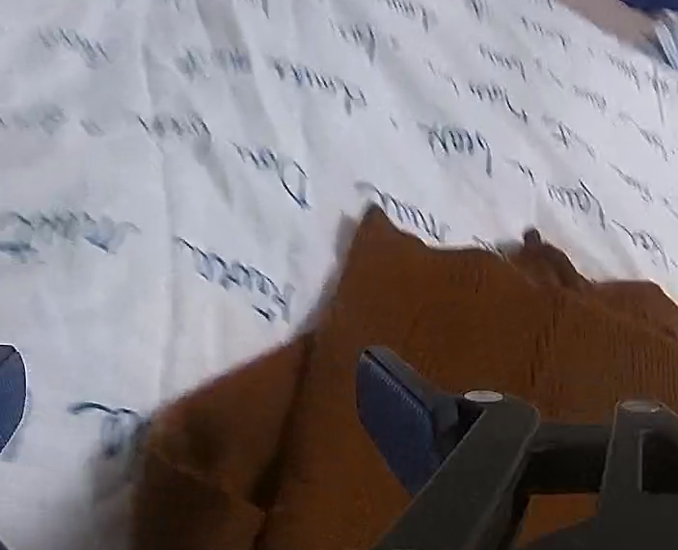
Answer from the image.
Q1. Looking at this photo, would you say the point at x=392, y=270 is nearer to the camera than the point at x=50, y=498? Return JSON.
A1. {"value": false}

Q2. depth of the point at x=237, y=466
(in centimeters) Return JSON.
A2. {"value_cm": 18.5}

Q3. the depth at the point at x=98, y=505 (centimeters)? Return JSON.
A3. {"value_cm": 16.9}

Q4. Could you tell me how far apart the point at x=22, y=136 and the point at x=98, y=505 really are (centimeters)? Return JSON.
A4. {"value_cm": 15.0}

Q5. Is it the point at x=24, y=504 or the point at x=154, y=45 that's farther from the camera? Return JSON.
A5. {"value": "point at x=154, y=45"}

